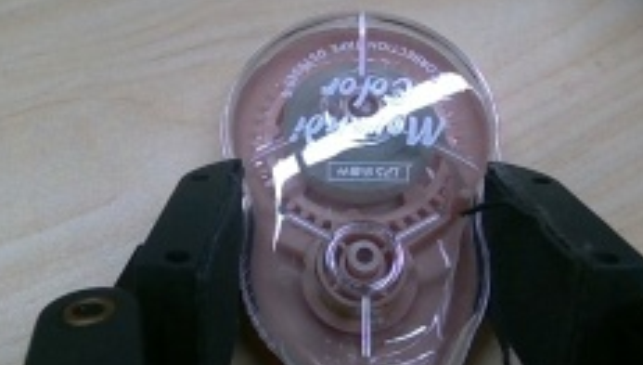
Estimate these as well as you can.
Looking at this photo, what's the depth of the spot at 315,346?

It's 0.084 meters away.

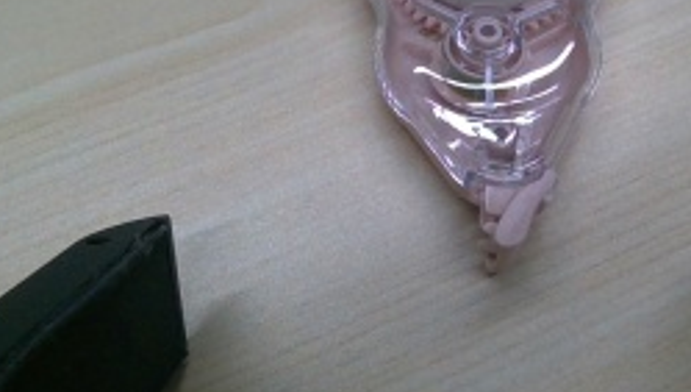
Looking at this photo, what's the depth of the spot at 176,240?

It's 0.111 meters away.

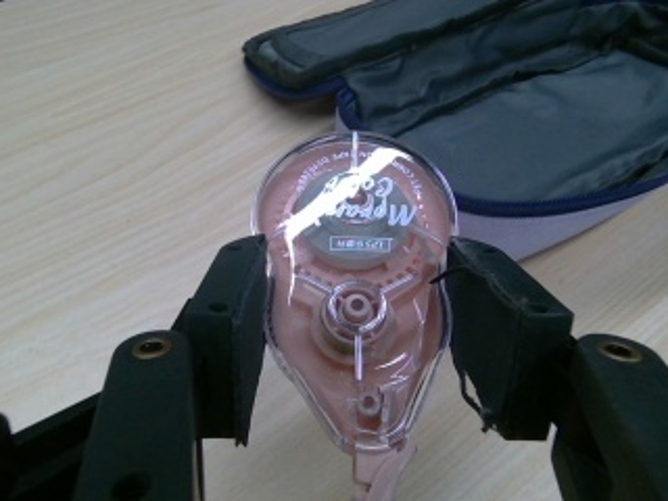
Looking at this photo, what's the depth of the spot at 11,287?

It's 0.198 meters away.

